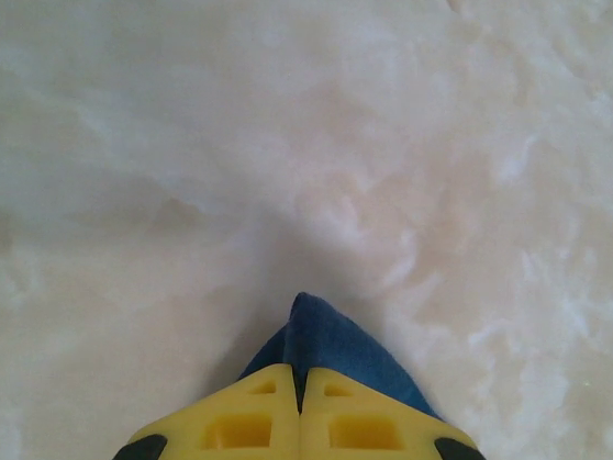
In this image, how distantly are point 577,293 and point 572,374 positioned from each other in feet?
0.116

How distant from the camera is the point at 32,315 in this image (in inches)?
4.55

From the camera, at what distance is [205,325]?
132 millimetres

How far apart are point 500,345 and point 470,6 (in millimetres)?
130

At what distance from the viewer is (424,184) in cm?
15.7

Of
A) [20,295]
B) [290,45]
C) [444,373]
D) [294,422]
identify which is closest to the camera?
[294,422]

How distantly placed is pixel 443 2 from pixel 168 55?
10.0 cm

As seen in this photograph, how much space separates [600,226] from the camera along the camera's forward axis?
18.8 cm

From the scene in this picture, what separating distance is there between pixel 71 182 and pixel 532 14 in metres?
0.178

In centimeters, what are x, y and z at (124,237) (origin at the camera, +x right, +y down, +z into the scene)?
(-5.2, 0.2, 12.3)

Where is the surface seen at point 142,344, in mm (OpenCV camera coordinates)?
(-49, 34, 126)

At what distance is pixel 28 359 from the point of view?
0.379ft

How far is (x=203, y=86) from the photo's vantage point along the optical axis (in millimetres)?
129

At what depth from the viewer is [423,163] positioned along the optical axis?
15.6cm

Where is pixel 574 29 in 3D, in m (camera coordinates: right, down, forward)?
(0.110, -0.082, 0.179)

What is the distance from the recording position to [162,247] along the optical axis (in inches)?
4.98

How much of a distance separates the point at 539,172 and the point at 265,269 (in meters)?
0.119

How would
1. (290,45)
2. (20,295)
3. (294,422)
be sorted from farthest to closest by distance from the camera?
1. (290,45)
2. (20,295)
3. (294,422)

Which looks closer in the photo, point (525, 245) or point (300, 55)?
point (300, 55)

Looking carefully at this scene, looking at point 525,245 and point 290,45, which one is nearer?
point 290,45

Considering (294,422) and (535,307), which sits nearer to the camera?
(294,422)

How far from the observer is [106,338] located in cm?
12.2

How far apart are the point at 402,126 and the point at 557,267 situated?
9.2 centimetres
